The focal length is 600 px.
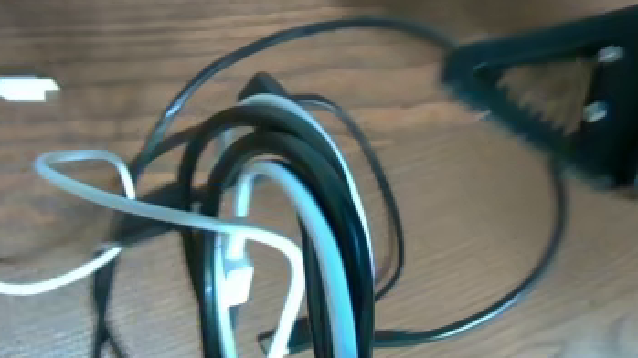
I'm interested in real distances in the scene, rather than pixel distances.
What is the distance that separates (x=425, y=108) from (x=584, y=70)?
17.5 cm

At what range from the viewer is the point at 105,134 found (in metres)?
0.305

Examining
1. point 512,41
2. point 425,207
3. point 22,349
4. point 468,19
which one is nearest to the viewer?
point 512,41

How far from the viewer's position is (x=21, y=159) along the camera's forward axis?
11.28 inches

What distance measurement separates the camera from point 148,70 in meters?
0.319

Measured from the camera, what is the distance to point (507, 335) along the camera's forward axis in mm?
413

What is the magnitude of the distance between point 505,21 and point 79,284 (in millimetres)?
341

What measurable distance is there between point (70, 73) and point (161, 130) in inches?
2.00

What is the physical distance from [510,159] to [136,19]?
27.0 centimetres

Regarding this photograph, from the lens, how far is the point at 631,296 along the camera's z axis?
18.87 inches

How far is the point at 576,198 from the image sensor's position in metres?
0.459

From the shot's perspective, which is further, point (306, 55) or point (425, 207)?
point (425, 207)

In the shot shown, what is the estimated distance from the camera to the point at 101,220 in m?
0.300

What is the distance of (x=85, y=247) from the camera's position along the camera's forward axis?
295mm

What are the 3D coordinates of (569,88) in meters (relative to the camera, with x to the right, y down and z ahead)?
(0.096, -0.035, 0.225)

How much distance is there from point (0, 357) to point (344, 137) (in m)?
0.216

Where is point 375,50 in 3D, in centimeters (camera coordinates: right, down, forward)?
(3.7, -8.2, 38.5)

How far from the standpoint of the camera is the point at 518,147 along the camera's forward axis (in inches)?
17.15

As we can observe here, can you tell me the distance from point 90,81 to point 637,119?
24.8 centimetres

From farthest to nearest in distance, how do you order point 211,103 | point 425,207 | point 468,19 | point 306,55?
point 468,19, point 425,207, point 306,55, point 211,103

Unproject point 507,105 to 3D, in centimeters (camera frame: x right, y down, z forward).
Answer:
(7.4, -2.9, 23.1)

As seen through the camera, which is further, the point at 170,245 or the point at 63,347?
the point at 170,245

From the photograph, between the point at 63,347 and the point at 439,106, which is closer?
the point at 63,347
